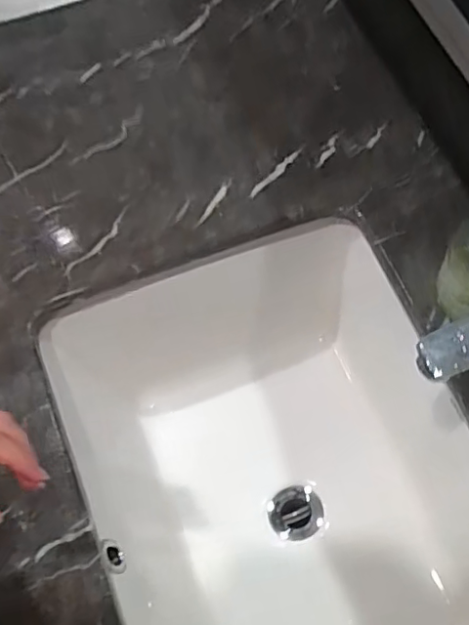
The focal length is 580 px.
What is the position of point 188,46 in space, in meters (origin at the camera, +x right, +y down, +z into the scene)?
(-0.045, -0.294, 0.769)

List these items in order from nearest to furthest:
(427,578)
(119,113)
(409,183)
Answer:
(427,578) → (409,183) → (119,113)

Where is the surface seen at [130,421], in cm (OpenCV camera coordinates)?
(-11.2, 12.5, 64.7)

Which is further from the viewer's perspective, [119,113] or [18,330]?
[119,113]

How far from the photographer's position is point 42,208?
62.0 cm

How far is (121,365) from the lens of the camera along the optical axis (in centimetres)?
63.8

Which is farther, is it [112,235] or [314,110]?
[314,110]

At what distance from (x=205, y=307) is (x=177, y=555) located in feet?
0.866

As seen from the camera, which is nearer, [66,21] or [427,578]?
[427,578]

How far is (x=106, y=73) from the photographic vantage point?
70.9 cm

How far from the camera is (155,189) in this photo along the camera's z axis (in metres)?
0.620

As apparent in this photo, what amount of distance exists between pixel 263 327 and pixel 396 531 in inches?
10.72

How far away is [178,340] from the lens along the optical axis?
651 millimetres

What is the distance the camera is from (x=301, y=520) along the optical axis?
1.992 feet

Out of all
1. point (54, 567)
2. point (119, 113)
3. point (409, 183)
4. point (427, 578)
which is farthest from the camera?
point (119, 113)

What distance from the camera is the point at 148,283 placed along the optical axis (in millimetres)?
600

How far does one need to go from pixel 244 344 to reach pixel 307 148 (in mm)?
215

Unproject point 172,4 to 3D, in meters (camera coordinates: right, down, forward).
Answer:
(-0.064, -0.355, 0.812)

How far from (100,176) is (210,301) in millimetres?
158

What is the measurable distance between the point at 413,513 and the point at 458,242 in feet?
0.918

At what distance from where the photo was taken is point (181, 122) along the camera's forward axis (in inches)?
25.53

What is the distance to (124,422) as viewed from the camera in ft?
2.113

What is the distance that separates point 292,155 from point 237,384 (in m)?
0.252
